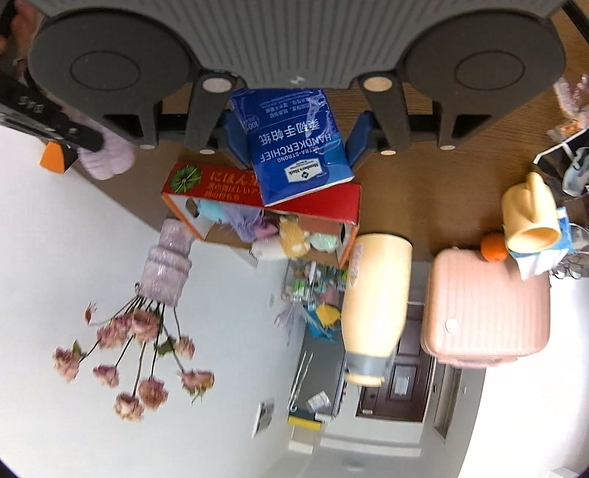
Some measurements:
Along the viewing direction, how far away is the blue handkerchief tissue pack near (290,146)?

12.4 cm

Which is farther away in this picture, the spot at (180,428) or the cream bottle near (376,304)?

the spot at (180,428)

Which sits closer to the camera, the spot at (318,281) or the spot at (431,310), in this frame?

the spot at (431,310)

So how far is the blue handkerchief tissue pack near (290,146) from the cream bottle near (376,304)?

45.4 cm

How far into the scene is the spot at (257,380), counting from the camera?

187.6 cm

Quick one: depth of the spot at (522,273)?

38.5 cm

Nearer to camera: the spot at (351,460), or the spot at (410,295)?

the spot at (351,460)

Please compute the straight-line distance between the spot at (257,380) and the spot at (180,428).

91.9 cm

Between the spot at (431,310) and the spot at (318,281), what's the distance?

188.1 cm

